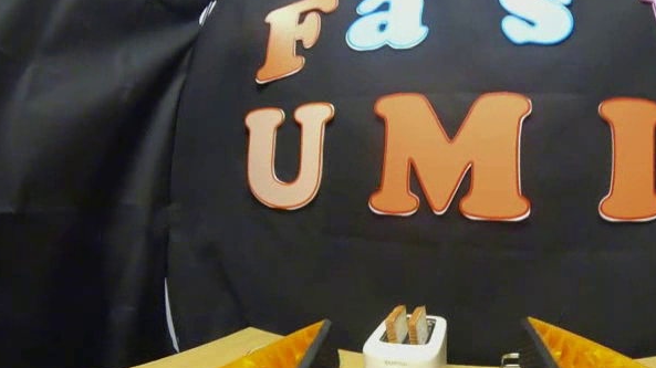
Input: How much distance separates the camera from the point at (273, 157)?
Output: 99.5 centimetres
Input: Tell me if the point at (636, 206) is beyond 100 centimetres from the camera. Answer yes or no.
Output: No
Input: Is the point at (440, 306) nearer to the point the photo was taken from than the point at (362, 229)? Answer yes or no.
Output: Yes
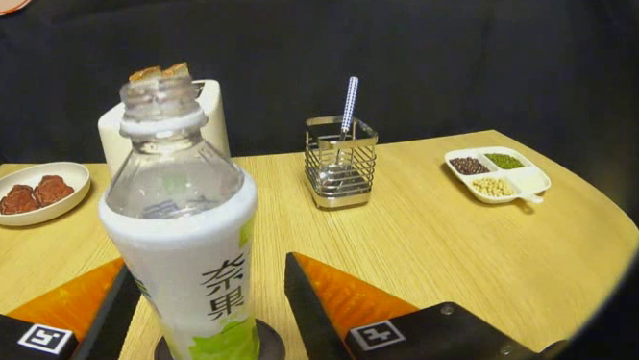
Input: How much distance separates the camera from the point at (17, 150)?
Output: 47.4 centimetres
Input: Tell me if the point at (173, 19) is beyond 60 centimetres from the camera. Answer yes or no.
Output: No
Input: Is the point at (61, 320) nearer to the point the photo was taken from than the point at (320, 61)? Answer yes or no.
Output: Yes
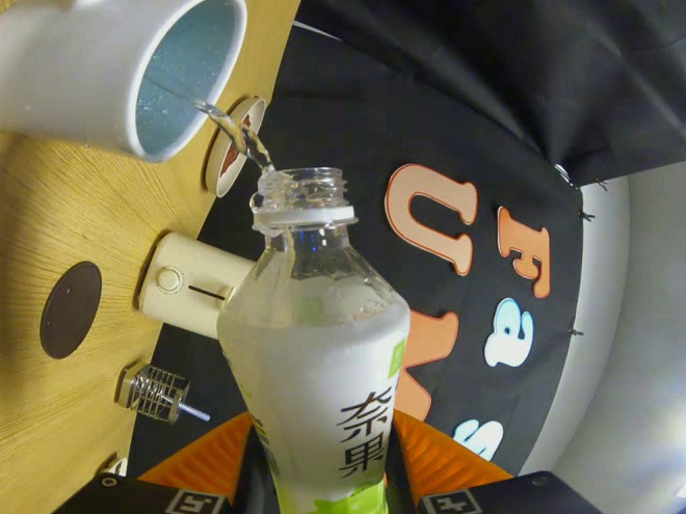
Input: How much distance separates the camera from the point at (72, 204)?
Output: 16.0 centimetres
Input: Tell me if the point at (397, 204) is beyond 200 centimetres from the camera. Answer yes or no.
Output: No
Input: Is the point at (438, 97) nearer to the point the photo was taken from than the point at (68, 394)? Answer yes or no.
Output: No
